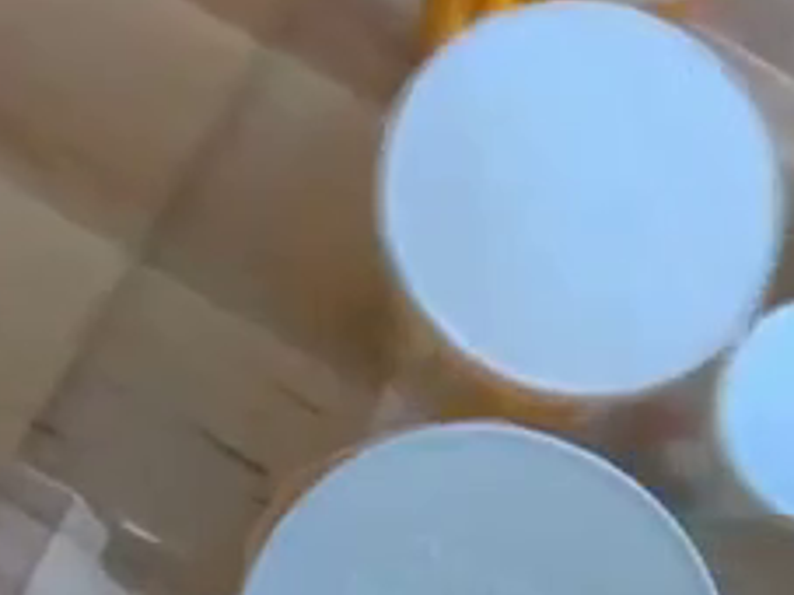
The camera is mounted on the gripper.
The width across the white cap at (578, 159) works out to 0.043m.
The camera sees the white cap at (578, 159) at a depth of 0.121m.
